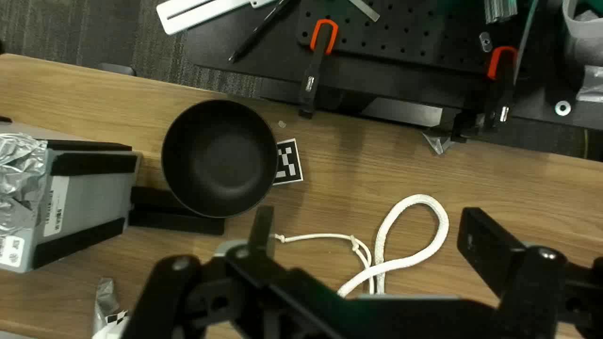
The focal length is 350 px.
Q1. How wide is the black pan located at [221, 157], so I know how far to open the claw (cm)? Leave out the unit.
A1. 17

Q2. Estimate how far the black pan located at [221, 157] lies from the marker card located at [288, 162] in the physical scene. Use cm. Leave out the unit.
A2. 11

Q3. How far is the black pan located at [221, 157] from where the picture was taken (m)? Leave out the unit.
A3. 0.57

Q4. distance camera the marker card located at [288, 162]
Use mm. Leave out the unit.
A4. 549

